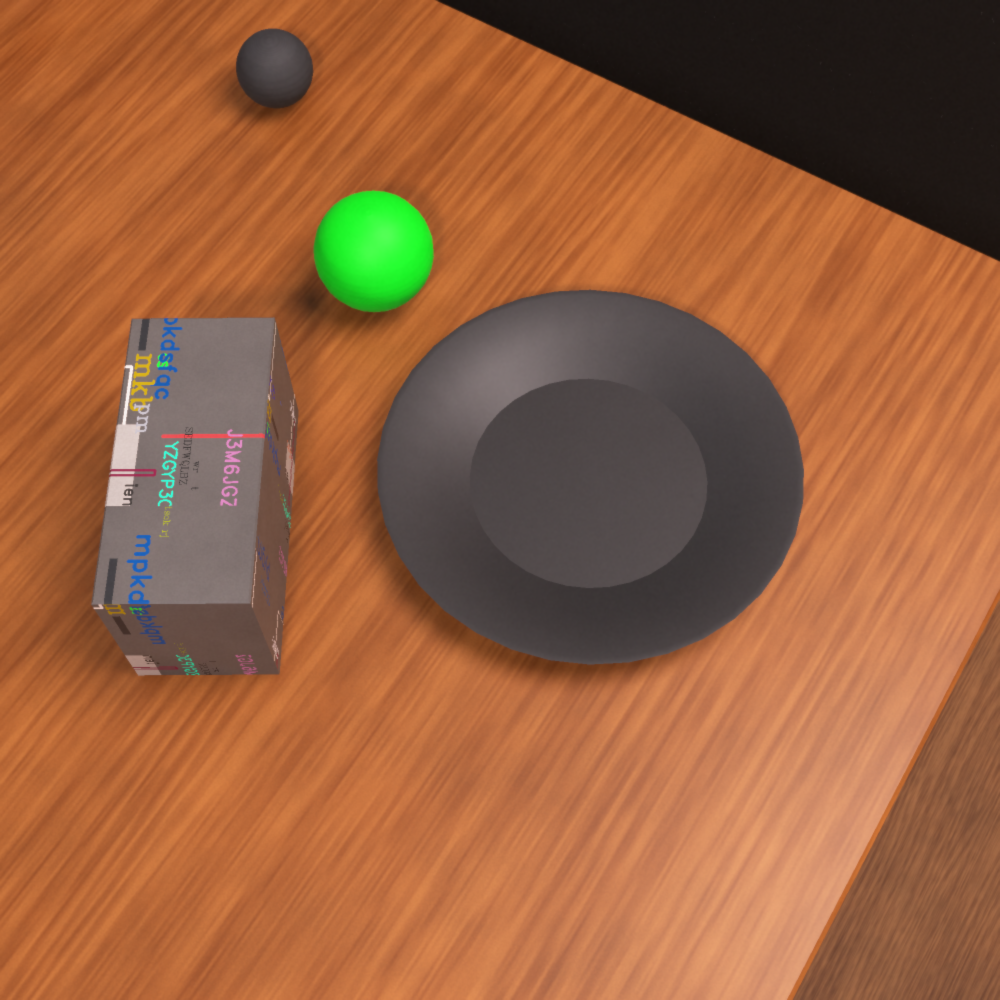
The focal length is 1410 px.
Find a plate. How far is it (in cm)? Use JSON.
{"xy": [590, 477], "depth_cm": 64.1}
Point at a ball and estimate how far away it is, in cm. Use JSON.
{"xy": [274, 68], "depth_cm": 71.7}
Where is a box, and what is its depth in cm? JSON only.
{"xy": [199, 499], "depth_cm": 55.4}
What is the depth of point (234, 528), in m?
0.55
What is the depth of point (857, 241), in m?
0.71
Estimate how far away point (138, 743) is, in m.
0.59
